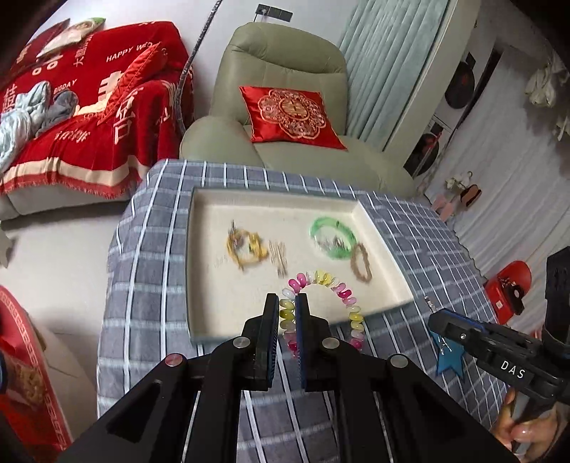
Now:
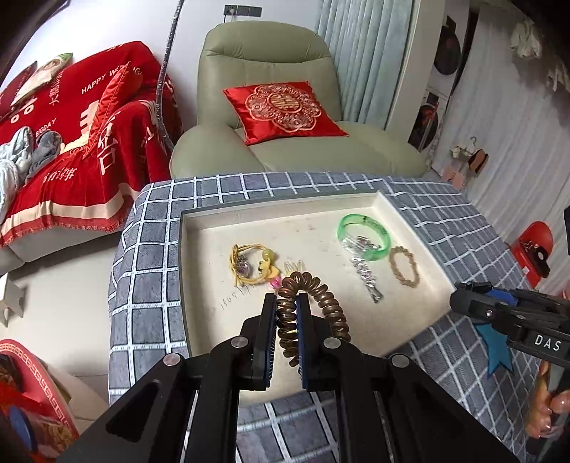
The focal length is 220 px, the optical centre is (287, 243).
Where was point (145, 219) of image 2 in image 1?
[159, 187]
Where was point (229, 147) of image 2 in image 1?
[237, 141]
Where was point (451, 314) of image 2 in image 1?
[405, 310]
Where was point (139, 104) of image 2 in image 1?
[161, 85]
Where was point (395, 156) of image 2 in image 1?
[387, 177]
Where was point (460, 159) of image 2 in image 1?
[453, 190]
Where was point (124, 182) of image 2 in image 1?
[133, 154]
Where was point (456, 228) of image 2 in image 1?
[427, 246]
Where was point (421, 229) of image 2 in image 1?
[391, 240]
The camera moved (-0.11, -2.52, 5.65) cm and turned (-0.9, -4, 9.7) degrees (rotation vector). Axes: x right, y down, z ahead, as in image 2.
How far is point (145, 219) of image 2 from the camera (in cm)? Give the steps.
In image 1: (159, 187)
Lens distortion: too large to triangulate
Estimated depth ≈ 25.6 cm
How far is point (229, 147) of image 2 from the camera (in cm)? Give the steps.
In image 1: (237, 141)
Lens distortion: too large to triangulate
Estimated depth ≈ 58.9 cm
